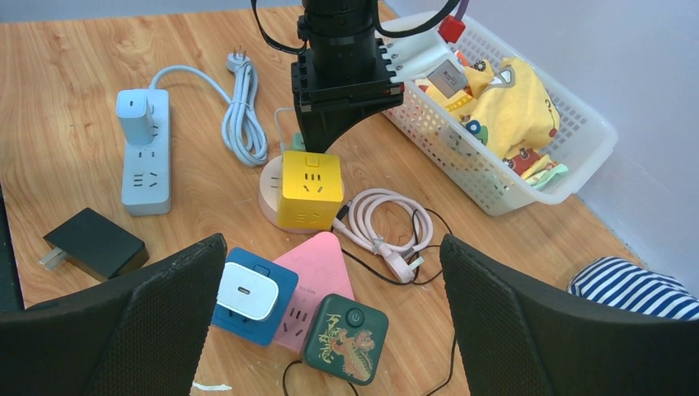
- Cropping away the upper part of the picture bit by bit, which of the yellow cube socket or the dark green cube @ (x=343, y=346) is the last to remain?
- the dark green cube
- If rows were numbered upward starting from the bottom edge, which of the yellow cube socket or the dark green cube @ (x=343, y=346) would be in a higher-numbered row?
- the yellow cube socket
